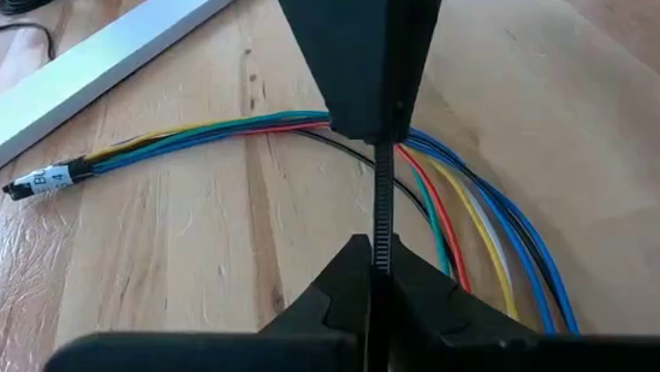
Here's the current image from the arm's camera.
In camera coordinates, point (196, 136) has a depth of 19 centimetres.
Between point (209, 122) and point (649, 110), the distance is 20 centimetres.
Checking point (443, 54) against point (649, 110), the farther from the camera turns out to be point (443, 54).
The camera sees point (134, 87) at a depth of 23 centimetres.
Of point (403, 332) and point (397, 229), the one with the larger depth is point (397, 229).
The camera depth at point (209, 122) is 20 centimetres.
